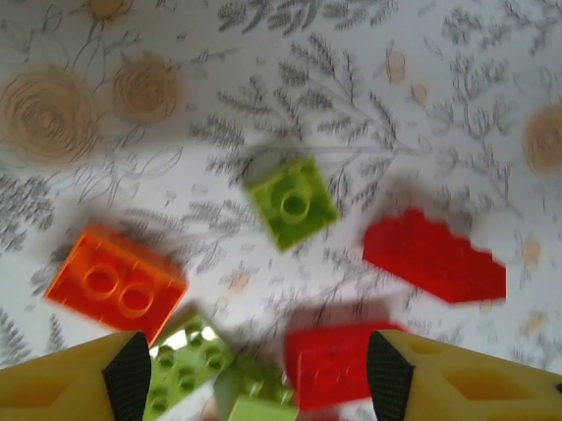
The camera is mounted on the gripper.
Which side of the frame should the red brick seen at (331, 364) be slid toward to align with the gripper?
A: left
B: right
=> A
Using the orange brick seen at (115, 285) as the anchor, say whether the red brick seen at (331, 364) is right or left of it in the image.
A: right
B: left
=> A
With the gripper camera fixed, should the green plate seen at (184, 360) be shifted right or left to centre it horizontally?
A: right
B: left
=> A
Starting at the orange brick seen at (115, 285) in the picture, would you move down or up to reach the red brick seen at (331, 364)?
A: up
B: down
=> B
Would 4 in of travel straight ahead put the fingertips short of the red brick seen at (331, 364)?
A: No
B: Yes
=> A
